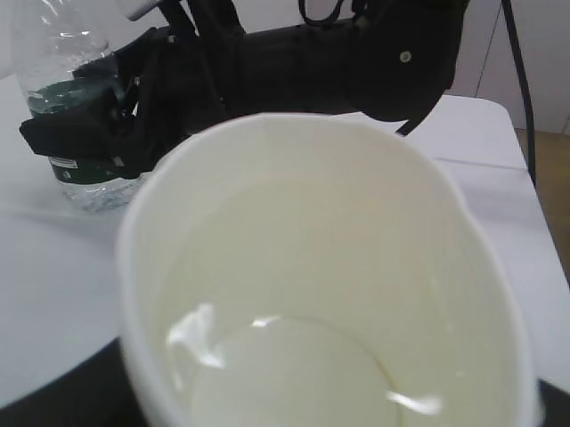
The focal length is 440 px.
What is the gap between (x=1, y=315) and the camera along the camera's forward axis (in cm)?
23.8

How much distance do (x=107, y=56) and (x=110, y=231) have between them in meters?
0.111

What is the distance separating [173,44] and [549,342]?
0.251m

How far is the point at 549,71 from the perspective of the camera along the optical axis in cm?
172.0

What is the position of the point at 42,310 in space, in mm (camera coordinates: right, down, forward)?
(-132, 61, 240)

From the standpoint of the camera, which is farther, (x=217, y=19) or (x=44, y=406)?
(x=217, y=19)

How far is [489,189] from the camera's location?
0.339m

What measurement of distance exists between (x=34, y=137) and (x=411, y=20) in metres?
0.214

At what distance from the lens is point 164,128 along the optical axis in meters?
0.249

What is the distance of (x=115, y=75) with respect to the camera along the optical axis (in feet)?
0.866

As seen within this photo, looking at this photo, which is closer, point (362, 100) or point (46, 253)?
point (362, 100)

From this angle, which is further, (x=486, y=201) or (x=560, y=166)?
(x=560, y=166)

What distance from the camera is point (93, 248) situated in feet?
0.916

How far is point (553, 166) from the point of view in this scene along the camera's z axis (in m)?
1.665

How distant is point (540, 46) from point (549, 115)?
0.292 metres

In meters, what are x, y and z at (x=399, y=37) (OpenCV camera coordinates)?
(0.053, -0.075, 0.204)

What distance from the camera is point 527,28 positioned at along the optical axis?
166.1cm
